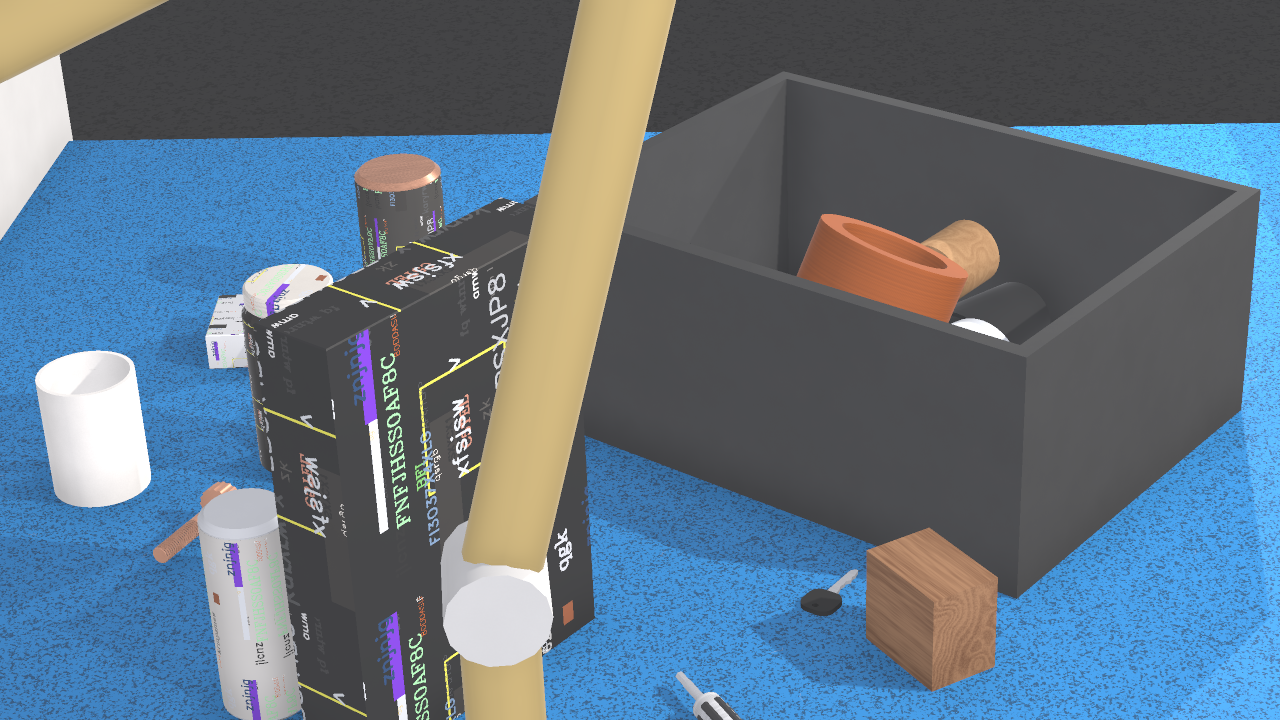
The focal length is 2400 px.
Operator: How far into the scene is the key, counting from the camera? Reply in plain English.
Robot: The key has a depth from the camera of 150 cm.
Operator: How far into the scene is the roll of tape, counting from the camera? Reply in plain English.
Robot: The roll of tape has a depth from the camera of 156 cm.
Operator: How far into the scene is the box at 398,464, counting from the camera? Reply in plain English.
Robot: The box at 398,464 has a depth from the camera of 130 cm.
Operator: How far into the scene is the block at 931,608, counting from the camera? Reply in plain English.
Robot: The block at 931,608 has a depth from the camera of 139 cm.
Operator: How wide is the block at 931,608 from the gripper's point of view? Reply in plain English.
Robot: The block at 931,608 measures 8 cm across.
